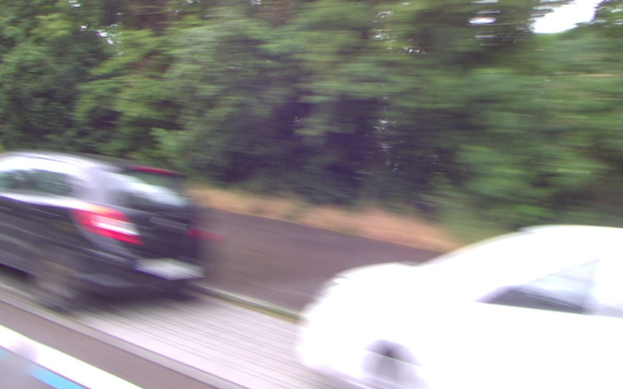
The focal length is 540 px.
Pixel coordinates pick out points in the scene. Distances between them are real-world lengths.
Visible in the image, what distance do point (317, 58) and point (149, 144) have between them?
8.72m

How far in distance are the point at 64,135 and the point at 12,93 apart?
2.93 meters

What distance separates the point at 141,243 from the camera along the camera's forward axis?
5309 mm

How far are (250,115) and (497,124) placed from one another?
28.0ft

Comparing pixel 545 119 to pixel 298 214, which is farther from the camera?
pixel 298 214

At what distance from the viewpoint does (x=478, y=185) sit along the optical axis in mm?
10647

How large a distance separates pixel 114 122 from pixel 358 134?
9.37m

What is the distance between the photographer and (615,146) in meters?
10.00

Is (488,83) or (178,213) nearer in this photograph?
(178,213)

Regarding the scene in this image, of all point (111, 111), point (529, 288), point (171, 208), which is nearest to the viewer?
point (529, 288)

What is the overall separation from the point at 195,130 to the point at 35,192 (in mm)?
8477

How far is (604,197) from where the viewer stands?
11.0 m

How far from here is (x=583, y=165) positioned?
30.4 feet

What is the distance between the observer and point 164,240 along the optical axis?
5.44 m

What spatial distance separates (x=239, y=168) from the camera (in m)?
16.0

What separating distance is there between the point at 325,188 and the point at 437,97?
398 centimetres

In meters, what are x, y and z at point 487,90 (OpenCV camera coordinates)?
(3.31, -1.88, 9.97)

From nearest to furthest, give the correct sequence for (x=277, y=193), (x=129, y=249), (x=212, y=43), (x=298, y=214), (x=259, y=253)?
(x=129, y=249)
(x=259, y=253)
(x=212, y=43)
(x=298, y=214)
(x=277, y=193)

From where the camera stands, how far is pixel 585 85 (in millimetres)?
9530

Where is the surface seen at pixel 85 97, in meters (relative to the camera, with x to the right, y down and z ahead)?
(-7.52, -3.13, 18.24)

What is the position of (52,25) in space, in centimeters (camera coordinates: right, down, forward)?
(-867, -545, 1830)

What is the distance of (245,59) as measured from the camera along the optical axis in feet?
37.4

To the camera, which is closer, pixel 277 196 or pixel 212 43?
pixel 212 43
